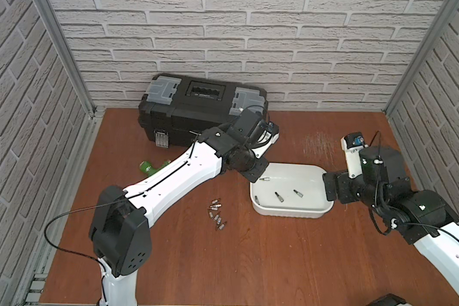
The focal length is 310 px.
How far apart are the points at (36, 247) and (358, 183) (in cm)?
91.1
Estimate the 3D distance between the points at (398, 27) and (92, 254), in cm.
115.2
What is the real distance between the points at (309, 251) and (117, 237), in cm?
59.8
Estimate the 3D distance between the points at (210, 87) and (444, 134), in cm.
73.9
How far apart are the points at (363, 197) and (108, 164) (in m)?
0.81
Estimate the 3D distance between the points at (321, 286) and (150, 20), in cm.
91.6
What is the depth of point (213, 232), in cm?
91.6
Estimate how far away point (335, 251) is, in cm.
88.5
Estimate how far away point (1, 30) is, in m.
0.76
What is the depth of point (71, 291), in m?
0.82
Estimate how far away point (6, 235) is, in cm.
79.2
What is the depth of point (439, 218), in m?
0.48
